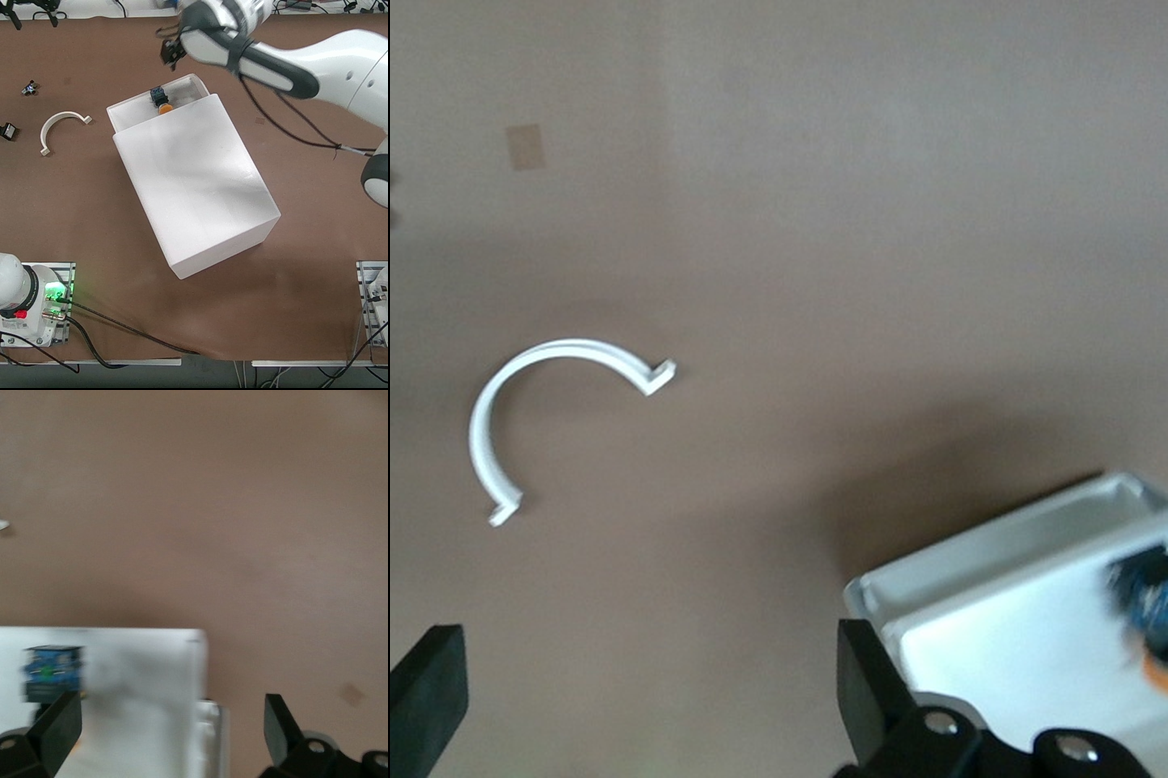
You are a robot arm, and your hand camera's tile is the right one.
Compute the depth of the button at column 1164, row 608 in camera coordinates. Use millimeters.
435

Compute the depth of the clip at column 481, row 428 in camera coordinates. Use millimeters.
498

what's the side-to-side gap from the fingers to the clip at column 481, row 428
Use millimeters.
left 160

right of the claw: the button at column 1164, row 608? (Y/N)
Y

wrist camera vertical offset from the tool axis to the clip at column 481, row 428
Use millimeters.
up 7

